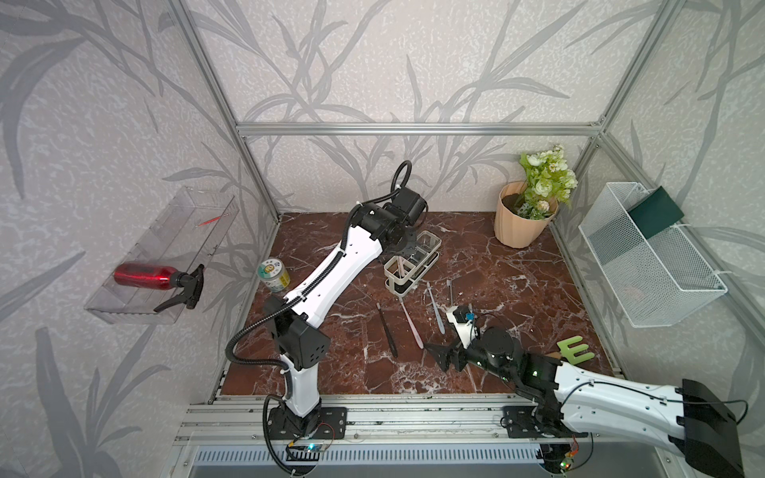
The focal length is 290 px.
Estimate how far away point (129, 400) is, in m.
0.613
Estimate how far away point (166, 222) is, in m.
0.706
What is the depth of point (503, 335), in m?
0.587
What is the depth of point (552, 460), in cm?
72.1
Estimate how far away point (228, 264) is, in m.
0.962
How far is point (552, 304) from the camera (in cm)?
96.9
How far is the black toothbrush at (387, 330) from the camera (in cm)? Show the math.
True span ≈ 18.0 cm
Edges: (377, 302), (397, 357)
Span in the image = √((397 − 377)² + (357 − 302)²) = 59 px
Depth = focal length × true span ÷ span in the image = 290 × 18.0 ÷ 59 = 88.5 cm
